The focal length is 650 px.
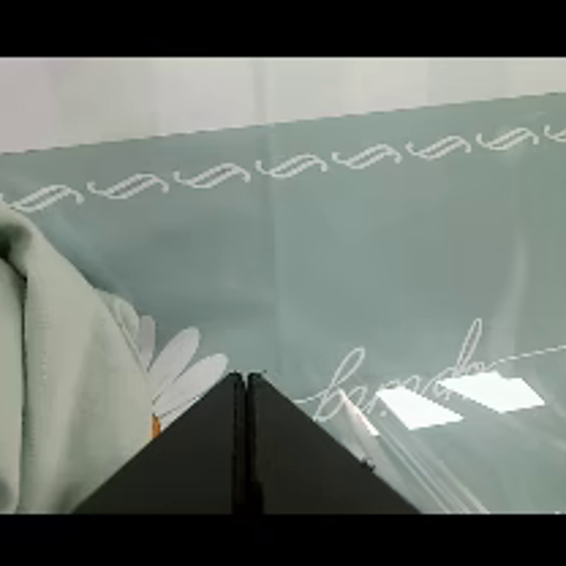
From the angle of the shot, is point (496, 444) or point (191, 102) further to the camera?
point (496, 444)

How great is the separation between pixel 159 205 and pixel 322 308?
9.1cm

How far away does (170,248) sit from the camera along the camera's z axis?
278 mm

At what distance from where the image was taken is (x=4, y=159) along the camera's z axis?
24.8cm

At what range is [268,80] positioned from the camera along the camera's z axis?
26.9 centimetres

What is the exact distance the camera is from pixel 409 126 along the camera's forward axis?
29.4 cm

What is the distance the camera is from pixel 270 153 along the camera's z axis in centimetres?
27.9

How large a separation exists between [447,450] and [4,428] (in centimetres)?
24.2

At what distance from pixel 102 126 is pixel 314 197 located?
0.095 metres

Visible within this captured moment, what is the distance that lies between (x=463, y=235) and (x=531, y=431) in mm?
128

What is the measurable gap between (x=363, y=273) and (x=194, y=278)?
0.263 feet

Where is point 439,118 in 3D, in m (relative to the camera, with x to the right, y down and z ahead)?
(0.070, -0.074, 0.297)

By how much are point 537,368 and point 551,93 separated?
142 millimetres

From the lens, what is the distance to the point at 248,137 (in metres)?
0.274

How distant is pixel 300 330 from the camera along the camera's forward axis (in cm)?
30.9

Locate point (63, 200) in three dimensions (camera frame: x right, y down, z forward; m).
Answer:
(-0.088, -0.033, 0.259)

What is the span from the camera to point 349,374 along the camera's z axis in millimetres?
324

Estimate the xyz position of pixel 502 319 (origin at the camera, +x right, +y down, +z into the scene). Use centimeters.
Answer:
(11.2, 1.9, 34.1)

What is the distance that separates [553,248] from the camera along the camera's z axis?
0.336 metres
